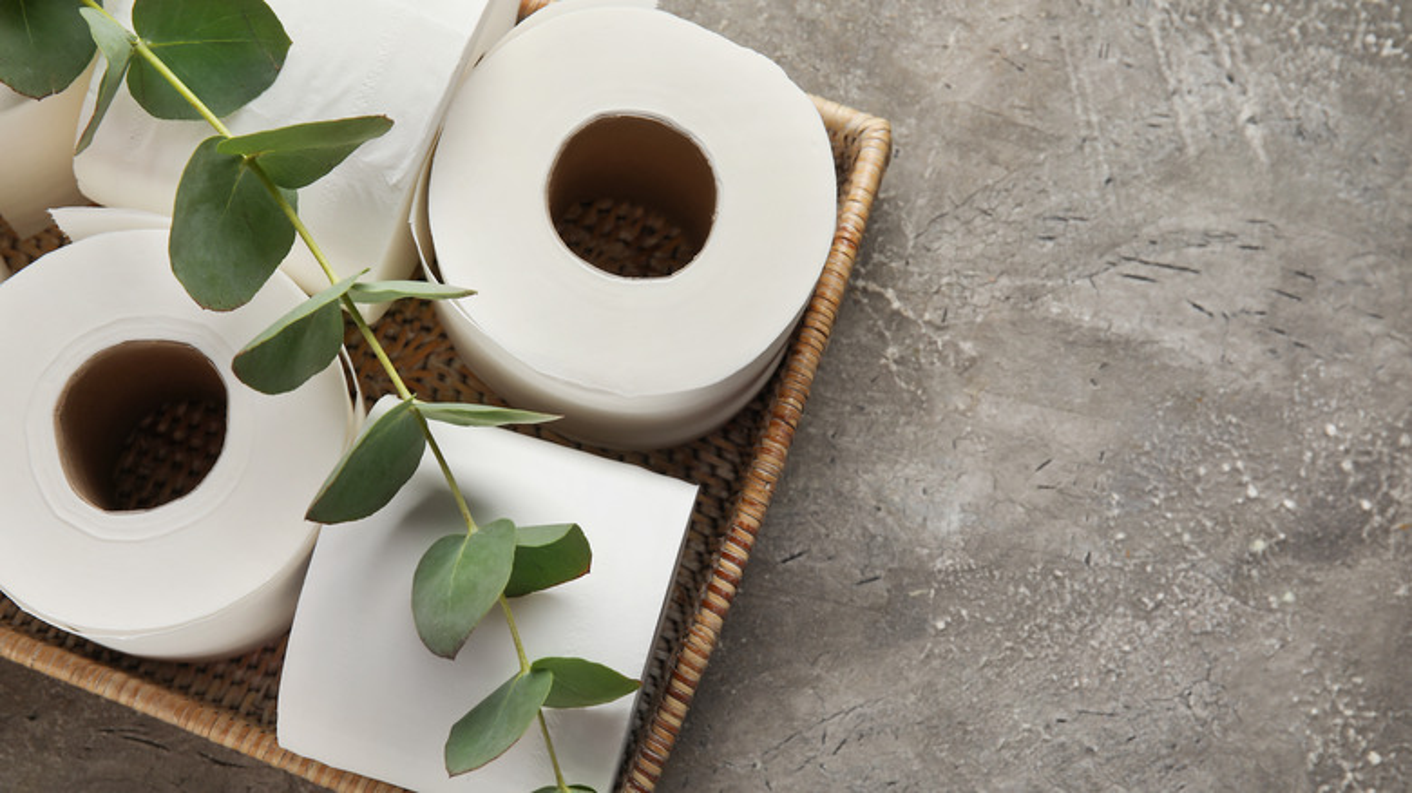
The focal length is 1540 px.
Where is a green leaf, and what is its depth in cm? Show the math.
Position in the image: (306, 147)
Opposite edges: (221, 152), (391, 127)
Size in the image = √((391 − 221)² + (152 − 127)²) = 172 px
True size ≈ 3.8 cm
Distance from the camera = focal length × true size ÷ size in the image = 1540 × 3.8 ÷ 172 = 34.0 cm
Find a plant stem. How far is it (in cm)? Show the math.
Position in the image: (366, 337)
Opposite edges: (89, 0), (567, 788)
Size in the image = √((567 − 89)² + (788 − 0)²) = 922 px
True size ≈ 21.9 cm
Distance from the camera = focal length × true size ÷ size in the image = 1540 × 21.9 ÷ 922 = 36.6 cm
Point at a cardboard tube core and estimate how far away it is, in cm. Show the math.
Position in the image: (636, 180)
Opposite edges: (556, 160), (715, 200)
Size in the image = √((715 − 556)² + (200 − 160)²) = 164 px
True size ≈ 4.7 cm
Distance from the camera = focal length × true size ÷ size in the image = 1540 × 4.7 ÷ 164 = 44.1 cm
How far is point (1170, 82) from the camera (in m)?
0.538
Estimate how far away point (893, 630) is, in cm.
51.1
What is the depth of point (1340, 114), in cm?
54.2
